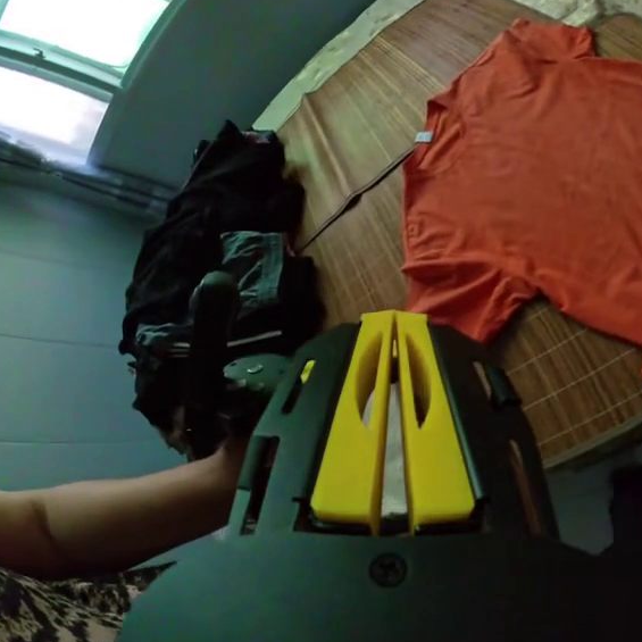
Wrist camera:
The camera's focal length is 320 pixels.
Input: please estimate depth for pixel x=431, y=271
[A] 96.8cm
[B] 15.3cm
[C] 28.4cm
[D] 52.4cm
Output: [D]
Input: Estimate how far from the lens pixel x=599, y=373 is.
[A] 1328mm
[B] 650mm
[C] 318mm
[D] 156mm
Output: [C]
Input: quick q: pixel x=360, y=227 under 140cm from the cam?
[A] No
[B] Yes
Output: [B]
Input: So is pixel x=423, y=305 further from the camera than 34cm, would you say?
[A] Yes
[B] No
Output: [A]
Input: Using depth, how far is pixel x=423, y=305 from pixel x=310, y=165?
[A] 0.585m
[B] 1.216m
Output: [A]
